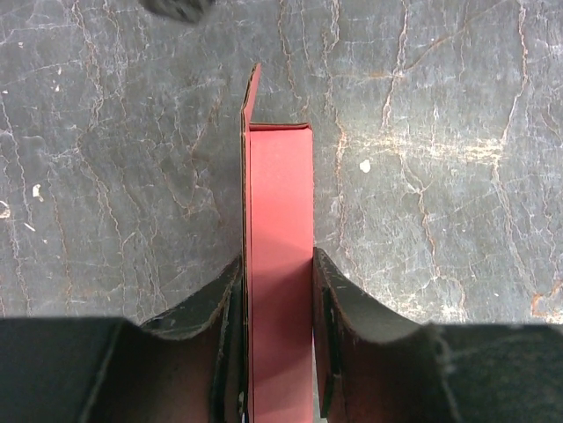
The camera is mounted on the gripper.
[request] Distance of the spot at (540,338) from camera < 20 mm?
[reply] no
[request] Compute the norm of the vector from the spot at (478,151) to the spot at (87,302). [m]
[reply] Around 0.256 m.
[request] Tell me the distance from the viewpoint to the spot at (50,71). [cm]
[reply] Estimated at 20.9 cm.
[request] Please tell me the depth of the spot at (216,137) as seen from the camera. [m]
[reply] 0.207 m, roughly.
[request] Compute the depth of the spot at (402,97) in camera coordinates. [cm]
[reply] Roughly 20.2 cm.
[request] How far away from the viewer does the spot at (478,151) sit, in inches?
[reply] Around 7.9 in.
